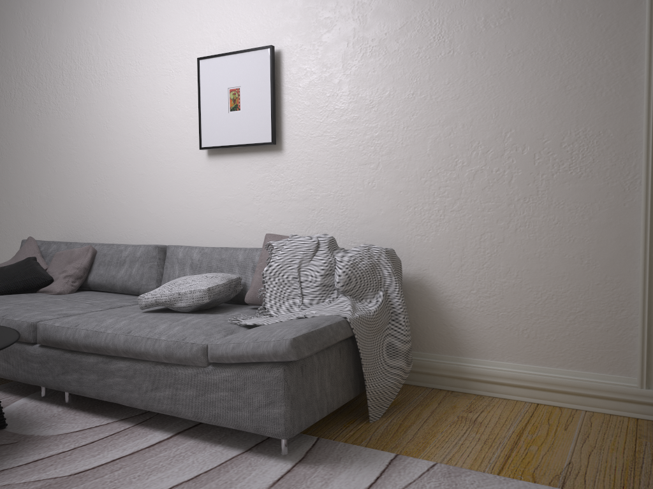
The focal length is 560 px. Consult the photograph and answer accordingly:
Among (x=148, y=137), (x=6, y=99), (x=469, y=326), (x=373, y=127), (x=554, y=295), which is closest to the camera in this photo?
(x=554, y=295)

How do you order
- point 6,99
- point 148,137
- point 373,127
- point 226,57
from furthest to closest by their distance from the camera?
point 6,99, point 148,137, point 226,57, point 373,127

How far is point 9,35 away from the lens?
4553 mm

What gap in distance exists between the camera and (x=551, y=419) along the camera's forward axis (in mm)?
2546

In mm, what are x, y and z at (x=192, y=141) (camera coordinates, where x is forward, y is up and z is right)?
(3713, 685, -1031)

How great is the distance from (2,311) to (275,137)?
1.74 metres

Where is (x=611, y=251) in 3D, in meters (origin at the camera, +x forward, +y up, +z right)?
(2.57, -0.03, 1.19)

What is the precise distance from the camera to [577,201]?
8.62 feet

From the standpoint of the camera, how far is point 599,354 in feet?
8.61

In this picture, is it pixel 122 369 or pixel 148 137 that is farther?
pixel 148 137

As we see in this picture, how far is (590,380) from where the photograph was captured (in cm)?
262

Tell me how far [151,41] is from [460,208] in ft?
8.00

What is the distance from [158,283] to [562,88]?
2.50 m

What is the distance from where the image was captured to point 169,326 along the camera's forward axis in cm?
248

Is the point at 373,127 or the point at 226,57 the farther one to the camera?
the point at 226,57

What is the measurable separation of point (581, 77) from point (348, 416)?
1.89 m

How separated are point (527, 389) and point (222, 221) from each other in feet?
6.83

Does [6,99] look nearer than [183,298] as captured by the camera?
No

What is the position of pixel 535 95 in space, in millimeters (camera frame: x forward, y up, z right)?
(2687, 714, 886)

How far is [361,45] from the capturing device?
10.2ft

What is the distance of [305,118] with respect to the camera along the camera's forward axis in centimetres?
330

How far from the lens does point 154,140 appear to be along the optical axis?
3877mm

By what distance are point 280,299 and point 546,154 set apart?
145 centimetres
